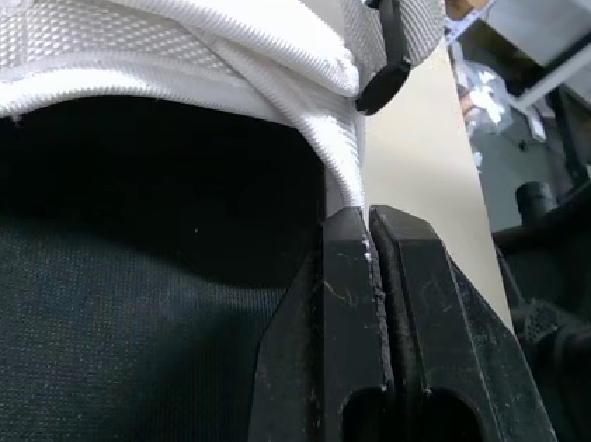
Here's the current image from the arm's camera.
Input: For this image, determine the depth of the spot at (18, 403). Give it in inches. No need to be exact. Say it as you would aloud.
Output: Three inches.
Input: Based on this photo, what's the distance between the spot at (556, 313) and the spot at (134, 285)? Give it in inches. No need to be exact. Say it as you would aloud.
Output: Eleven inches.
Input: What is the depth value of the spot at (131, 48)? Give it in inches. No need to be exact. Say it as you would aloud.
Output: Three inches.
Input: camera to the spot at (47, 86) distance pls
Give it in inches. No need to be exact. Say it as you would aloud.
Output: Three inches.
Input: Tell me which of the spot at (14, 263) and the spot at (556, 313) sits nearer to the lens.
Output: The spot at (14, 263).
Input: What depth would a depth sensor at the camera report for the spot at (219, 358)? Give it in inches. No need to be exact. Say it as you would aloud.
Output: Four inches.
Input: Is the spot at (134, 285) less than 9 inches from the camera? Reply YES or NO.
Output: YES.
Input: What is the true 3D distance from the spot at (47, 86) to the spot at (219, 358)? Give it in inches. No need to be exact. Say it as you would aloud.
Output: Two inches.
